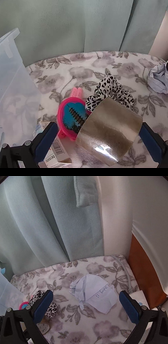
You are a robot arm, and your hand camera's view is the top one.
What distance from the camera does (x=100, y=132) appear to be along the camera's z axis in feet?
0.28

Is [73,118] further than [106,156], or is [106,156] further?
[73,118]

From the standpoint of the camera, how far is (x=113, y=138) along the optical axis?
0.08 m

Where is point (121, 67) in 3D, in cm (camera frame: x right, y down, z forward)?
(10.4, -4.8, 24.9)

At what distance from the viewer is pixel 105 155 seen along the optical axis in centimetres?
7.7

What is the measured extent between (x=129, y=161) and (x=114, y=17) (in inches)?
11.74

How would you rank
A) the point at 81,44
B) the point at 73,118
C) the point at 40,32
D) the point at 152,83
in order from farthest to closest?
the point at 81,44, the point at 40,32, the point at 152,83, the point at 73,118

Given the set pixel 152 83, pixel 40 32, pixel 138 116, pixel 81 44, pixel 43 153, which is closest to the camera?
pixel 43 153

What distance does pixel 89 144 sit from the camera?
8.6cm

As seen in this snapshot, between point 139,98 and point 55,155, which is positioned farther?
point 139,98

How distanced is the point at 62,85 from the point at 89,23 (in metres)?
0.16

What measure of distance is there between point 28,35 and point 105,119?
25.8 centimetres

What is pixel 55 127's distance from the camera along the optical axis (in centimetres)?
10.5

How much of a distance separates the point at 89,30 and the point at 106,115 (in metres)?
0.20

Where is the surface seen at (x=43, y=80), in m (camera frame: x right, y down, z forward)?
(-0.113, -0.011, 0.247)

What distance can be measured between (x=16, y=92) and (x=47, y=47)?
0.568ft

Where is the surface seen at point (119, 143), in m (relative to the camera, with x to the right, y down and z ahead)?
(0.033, 0.057, 0.075)

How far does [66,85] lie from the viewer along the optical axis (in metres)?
0.23

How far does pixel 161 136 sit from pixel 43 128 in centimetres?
22.4

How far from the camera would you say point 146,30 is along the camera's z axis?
204 mm

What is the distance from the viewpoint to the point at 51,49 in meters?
0.26

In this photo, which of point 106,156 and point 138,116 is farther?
point 138,116

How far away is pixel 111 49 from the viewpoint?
10.67 inches
